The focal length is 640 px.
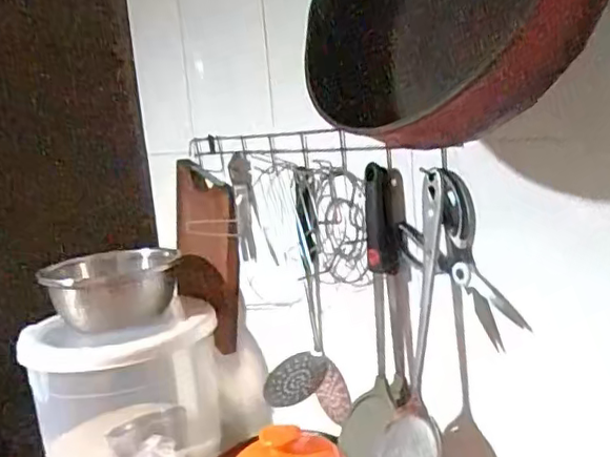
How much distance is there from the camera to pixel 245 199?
1063 mm

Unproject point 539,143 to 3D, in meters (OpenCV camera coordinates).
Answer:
(0.237, -0.086, 0.635)

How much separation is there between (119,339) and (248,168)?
1.152 ft

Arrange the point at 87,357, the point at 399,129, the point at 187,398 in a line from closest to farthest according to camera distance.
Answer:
the point at 399,129 → the point at 87,357 → the point at 187,398

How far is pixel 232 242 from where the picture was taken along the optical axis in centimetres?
108.6

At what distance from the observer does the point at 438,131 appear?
48.3 centimetres

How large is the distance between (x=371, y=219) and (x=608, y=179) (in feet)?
0.88

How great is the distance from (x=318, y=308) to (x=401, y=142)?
0.46 metres

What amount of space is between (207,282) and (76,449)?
1.293 feet

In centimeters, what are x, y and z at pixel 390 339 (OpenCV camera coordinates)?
(10.8, 14.1, 80.2)

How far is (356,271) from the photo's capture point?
0.81m

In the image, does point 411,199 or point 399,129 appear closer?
point 399,129

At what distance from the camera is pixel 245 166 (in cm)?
104.8

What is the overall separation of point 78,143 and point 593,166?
116.4cm

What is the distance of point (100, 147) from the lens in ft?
4.81

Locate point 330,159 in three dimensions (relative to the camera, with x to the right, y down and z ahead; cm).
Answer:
(3.5, -9.4, 86.4)

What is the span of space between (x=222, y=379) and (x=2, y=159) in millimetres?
806

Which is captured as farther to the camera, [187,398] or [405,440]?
[187,398]

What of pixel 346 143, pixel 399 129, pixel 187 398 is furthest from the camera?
pixel 187 398

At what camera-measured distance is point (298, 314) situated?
3.657 feet

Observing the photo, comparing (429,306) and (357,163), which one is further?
(357,163)

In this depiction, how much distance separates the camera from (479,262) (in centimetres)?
67.6

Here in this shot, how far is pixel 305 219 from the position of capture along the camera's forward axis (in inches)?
35.19
